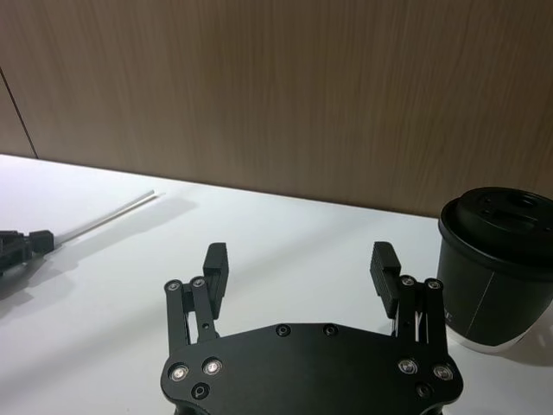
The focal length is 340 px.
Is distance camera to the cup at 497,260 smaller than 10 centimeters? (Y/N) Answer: N
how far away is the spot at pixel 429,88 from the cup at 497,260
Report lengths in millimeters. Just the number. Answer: 209
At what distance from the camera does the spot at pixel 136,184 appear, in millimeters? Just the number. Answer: 507
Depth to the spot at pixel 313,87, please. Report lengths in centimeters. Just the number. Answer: 38.1
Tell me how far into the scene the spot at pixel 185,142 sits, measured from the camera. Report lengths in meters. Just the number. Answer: 0.476
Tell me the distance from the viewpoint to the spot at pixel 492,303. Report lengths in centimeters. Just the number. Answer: 21.6
